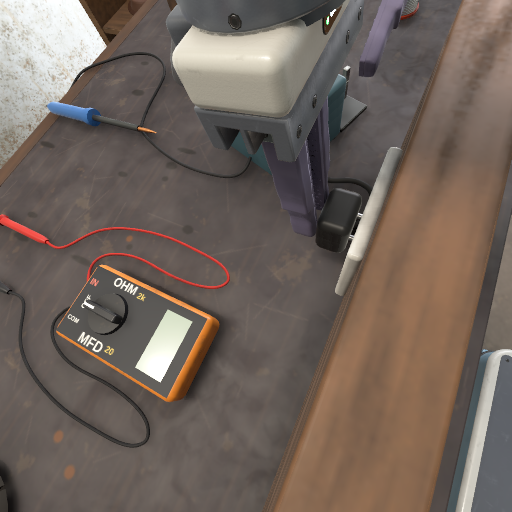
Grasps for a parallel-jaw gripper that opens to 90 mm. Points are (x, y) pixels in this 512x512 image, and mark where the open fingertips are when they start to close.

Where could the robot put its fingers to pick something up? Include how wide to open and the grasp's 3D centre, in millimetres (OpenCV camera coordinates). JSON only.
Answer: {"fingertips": [[113, 372], [162, 286]], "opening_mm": 90, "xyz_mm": [-115, 70, 282]}

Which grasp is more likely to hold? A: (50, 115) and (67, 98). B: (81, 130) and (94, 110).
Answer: B

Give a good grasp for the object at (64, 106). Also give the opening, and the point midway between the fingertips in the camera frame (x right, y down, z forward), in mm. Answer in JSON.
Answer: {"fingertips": [[84, 137], [101, 105]], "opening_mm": 64, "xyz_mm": [-243, -201, 429]}

